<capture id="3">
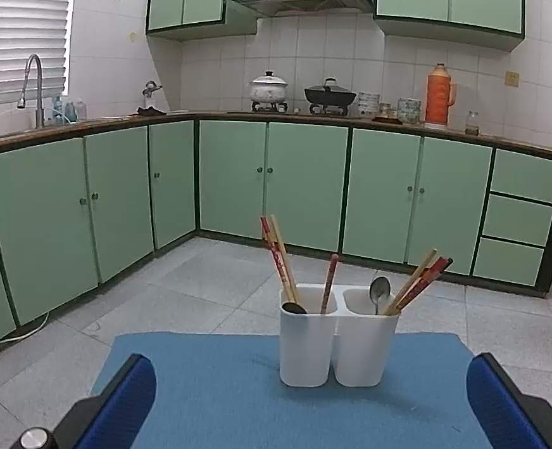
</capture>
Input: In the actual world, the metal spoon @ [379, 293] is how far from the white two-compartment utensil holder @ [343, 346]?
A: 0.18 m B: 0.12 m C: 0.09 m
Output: C
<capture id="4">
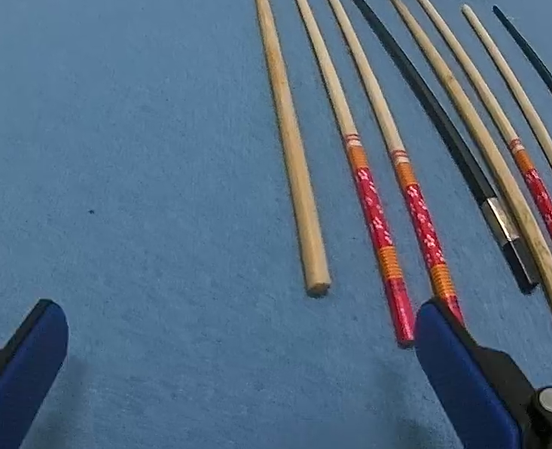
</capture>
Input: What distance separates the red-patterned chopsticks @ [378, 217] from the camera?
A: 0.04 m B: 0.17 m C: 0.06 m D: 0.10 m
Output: B
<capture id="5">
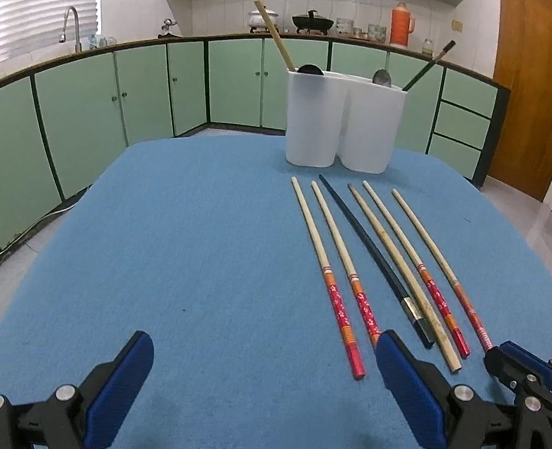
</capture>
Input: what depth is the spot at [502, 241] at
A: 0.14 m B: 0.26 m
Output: B
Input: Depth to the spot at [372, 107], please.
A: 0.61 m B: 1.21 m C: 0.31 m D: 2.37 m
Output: C
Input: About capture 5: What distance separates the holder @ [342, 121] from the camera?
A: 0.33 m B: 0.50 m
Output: A
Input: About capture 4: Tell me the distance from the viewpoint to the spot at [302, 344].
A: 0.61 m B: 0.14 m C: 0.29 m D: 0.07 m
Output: B
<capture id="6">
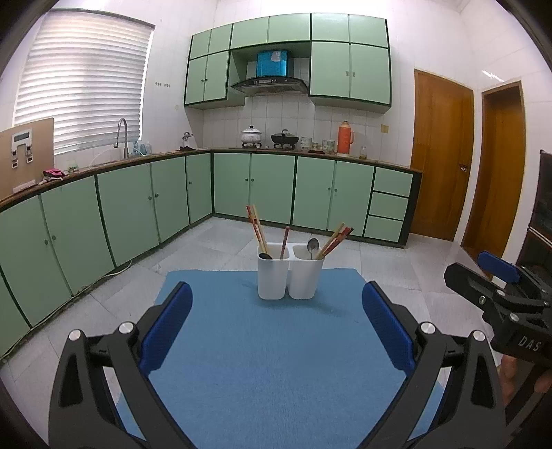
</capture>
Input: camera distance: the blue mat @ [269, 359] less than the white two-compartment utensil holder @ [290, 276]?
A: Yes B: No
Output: A
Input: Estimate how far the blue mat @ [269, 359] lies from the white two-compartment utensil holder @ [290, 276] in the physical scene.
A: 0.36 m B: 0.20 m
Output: B
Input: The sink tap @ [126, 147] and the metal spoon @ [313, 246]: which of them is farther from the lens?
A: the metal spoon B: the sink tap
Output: B
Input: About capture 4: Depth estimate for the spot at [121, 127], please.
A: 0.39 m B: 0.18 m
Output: B
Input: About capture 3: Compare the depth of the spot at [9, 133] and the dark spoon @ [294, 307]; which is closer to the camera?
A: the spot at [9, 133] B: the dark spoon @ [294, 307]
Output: B
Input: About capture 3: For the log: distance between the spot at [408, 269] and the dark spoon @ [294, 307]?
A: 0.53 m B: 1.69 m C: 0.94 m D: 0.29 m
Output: B
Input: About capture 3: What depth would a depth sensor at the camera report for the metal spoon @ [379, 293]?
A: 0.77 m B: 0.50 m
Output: B
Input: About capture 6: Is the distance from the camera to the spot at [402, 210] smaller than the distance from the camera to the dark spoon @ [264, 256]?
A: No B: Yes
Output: A
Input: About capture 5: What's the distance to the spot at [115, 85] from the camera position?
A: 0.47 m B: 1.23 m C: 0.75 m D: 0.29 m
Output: B
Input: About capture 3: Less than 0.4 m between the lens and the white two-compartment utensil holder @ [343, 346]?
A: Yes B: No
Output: B
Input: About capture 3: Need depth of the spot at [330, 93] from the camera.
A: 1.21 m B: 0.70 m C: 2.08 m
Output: C
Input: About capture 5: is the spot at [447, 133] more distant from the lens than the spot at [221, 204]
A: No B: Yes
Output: B
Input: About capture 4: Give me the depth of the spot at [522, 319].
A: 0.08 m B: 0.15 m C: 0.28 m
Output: B
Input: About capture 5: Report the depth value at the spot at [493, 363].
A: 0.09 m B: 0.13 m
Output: B
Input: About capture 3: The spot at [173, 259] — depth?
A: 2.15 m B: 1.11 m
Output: A
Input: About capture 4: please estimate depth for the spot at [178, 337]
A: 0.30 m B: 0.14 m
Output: B
